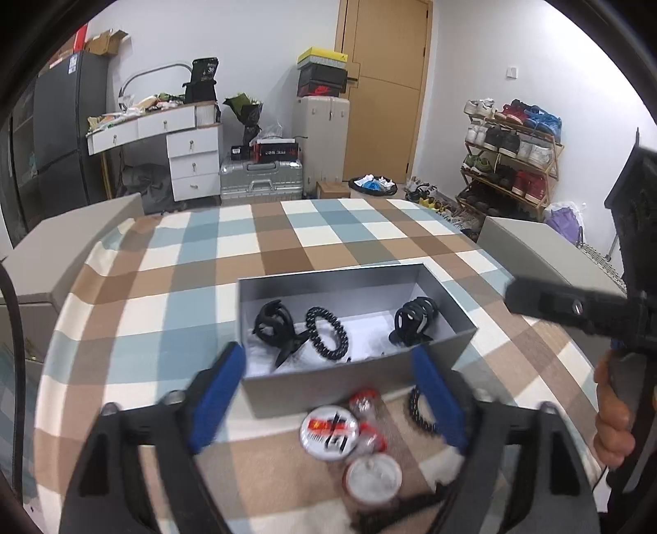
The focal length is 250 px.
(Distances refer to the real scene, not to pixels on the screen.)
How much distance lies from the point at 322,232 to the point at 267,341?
25.3cm

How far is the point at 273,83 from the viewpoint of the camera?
1452mm

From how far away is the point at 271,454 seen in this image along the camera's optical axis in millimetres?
147

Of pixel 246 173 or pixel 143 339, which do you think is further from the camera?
pixel 246 173

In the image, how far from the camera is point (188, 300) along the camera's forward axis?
261 mm

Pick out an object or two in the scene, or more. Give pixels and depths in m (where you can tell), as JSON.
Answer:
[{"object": "grey open box", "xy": [447, 304], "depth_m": 0.213}, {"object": "black spiral hair tie", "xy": [326, 339]}]

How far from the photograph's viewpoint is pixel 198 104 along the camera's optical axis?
107.6cm

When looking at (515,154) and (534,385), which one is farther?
(515,154)

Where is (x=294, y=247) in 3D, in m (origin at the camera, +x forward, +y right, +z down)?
(0.370, -0.051, -0.049)

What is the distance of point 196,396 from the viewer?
6.9cm

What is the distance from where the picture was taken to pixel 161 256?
325 millimetres

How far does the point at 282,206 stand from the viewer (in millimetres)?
491

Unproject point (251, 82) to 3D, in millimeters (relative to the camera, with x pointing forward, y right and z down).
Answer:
(1397, -577, -1482)

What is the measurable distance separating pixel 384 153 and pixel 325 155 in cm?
88.5

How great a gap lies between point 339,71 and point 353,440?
1.86m

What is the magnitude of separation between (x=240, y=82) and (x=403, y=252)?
190.2cm

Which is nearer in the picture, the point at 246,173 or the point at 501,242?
the point at 501,242

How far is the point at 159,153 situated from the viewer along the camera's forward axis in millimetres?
1438
